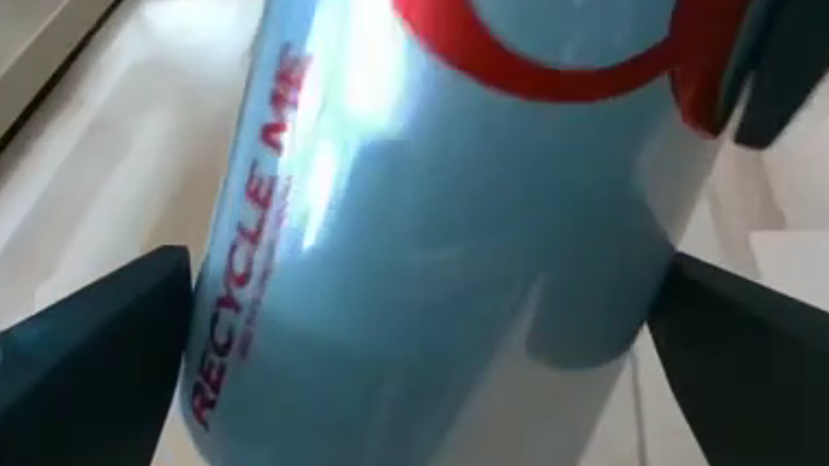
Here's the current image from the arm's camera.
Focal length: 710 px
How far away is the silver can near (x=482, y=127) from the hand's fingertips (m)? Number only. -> 0.044
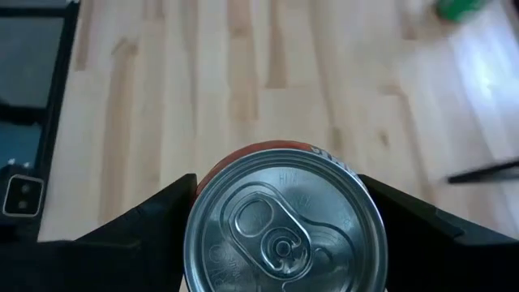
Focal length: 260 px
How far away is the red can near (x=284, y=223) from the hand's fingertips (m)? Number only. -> 0.036
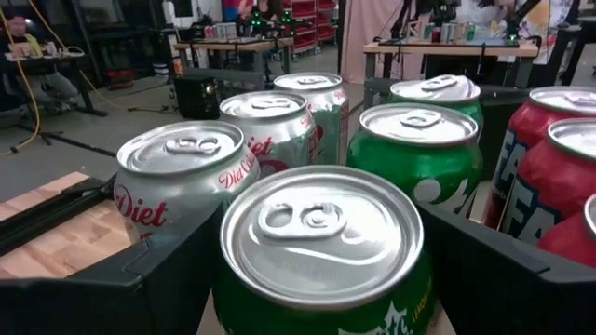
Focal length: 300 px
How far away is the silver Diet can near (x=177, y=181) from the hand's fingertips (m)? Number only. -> 0.056
